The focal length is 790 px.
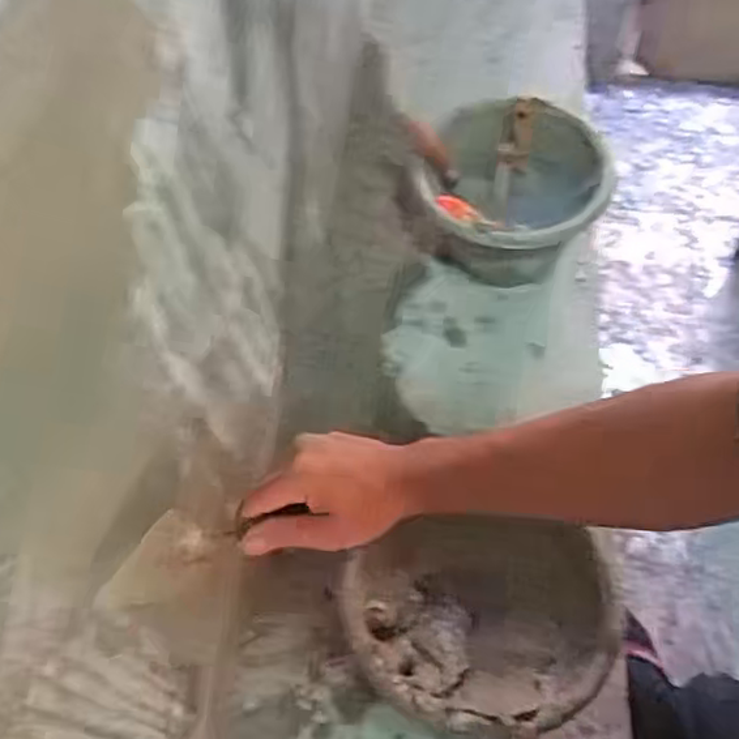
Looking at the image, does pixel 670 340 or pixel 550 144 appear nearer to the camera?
pixel 550 144

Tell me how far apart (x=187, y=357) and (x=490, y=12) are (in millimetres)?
972

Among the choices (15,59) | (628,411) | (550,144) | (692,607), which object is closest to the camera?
(15,59)

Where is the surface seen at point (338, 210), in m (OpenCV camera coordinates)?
(-0.046, -0.239, 1.197)

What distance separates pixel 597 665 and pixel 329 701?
0.288m

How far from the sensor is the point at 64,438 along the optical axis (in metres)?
0.525

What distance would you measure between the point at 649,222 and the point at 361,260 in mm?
999

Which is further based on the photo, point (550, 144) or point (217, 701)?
point (550, 144)

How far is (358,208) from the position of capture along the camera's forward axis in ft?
3.964

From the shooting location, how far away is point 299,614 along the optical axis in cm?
90.4

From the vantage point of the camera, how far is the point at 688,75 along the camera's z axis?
2036 millimetres

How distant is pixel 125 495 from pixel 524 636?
1.340ft

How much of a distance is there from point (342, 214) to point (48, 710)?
2.748ft

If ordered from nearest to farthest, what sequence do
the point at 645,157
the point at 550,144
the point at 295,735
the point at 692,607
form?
the point at 295,735, the point at 550,144, the point at 692,607, the point at 645,157

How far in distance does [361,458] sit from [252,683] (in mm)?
414

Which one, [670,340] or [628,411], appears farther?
[670,340]

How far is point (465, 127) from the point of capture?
1.067m

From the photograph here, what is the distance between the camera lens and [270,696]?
851mm

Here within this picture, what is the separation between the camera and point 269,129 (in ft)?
3.023

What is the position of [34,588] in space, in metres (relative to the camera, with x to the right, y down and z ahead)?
(-0.207, 0.135, 0.491)

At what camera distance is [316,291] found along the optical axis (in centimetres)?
112.1

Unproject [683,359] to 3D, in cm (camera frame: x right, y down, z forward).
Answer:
(66.8, -2.1, 168.7)

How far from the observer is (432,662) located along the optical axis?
75.1cm
